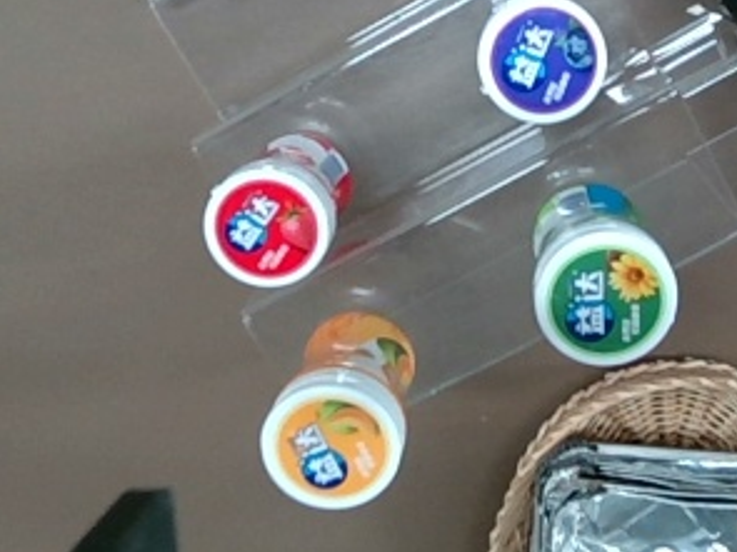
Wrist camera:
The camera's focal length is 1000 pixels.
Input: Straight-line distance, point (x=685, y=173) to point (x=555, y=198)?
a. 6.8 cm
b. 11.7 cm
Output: b.
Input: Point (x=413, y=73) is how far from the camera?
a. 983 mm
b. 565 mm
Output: b.
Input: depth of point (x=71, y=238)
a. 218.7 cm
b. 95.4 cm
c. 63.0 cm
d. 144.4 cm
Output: c.
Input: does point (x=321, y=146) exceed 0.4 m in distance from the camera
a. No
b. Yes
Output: b.
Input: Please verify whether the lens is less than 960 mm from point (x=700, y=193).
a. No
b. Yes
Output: b.
